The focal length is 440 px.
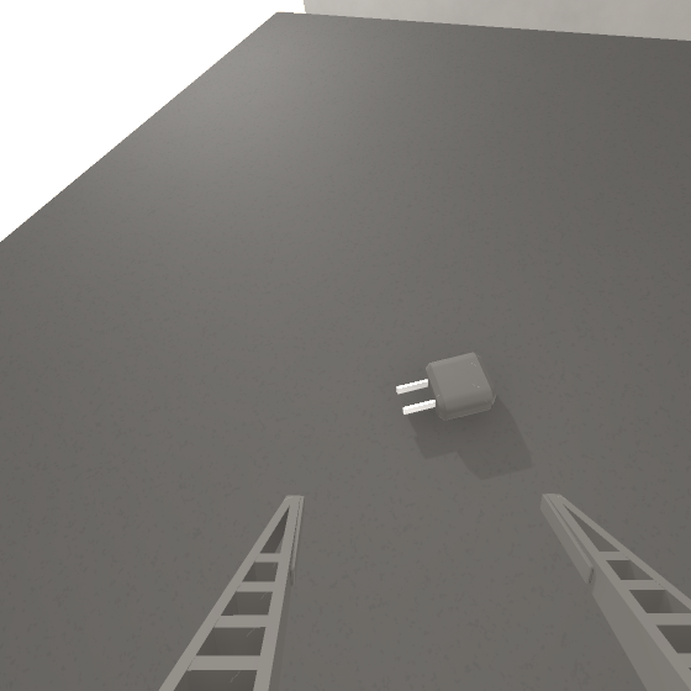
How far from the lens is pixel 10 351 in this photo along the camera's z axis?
1.016 feet

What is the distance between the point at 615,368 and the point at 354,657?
0.195m

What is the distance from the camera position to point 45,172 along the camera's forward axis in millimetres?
1653

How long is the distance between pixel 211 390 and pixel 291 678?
15.2 centimetres

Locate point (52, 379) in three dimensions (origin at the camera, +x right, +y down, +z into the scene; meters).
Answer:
(-0.194, 0.022, 0.290)

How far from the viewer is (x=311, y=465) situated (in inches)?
9.22

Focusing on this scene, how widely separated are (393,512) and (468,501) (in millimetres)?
37

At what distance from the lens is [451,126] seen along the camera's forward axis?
15.08 inches

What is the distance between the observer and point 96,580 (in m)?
0.217

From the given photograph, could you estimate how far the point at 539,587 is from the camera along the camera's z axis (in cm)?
19.0

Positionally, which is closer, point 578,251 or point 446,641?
point 446,641

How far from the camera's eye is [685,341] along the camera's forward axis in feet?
0.799

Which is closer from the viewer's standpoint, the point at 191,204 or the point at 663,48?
the point at 191,204

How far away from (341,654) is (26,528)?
18.1 cm

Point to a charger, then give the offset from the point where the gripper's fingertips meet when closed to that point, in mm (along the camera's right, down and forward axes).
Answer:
[454,388], offset (30, -31, 77)

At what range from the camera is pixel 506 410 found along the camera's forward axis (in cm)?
23.6

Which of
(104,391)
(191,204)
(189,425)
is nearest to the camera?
(189,425)

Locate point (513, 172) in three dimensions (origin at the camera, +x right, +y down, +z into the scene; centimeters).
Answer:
(13.0, -13.4, 33.9)
